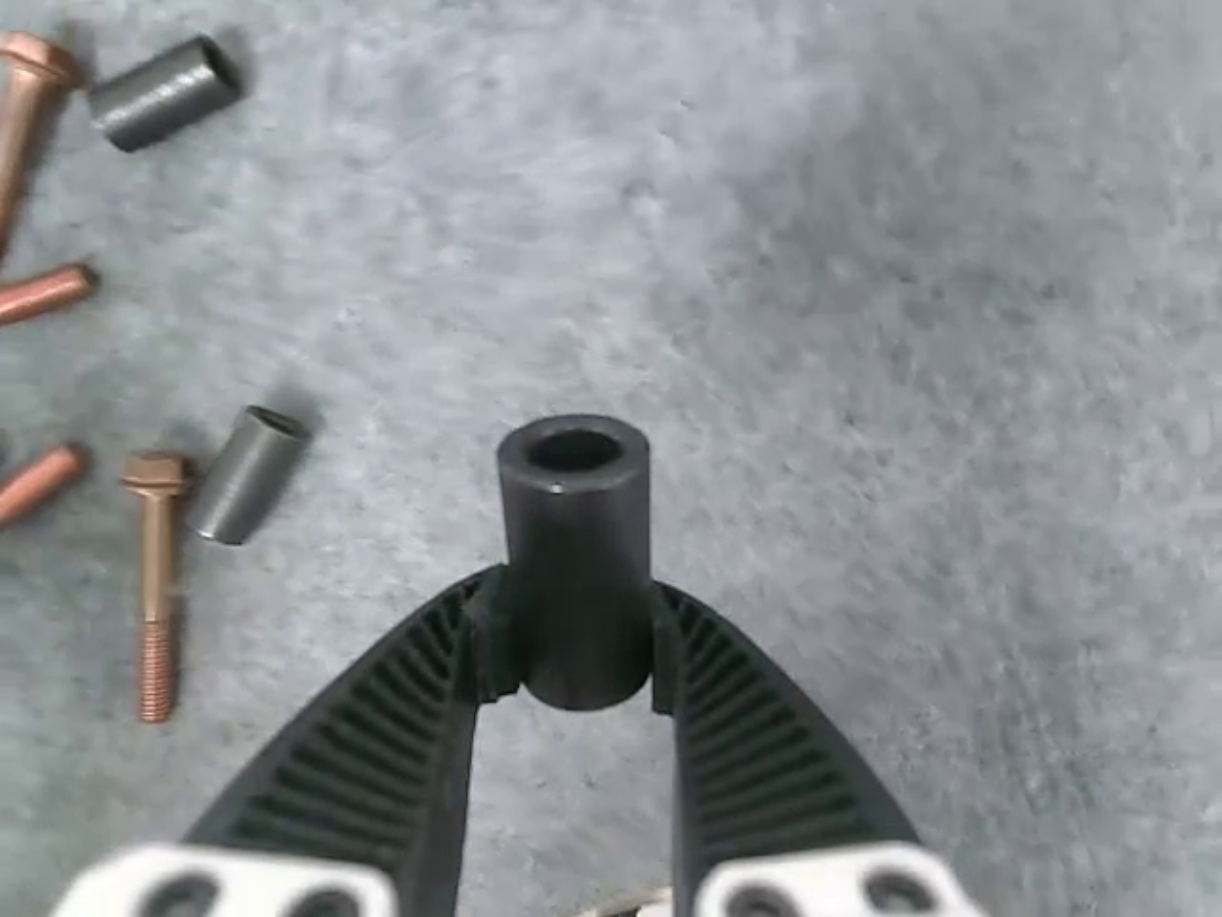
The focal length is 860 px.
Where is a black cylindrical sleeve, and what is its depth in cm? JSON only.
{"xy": [571, 543], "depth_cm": 10.8}
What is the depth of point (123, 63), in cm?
23.8
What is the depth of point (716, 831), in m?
0.08
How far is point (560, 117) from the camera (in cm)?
22.6
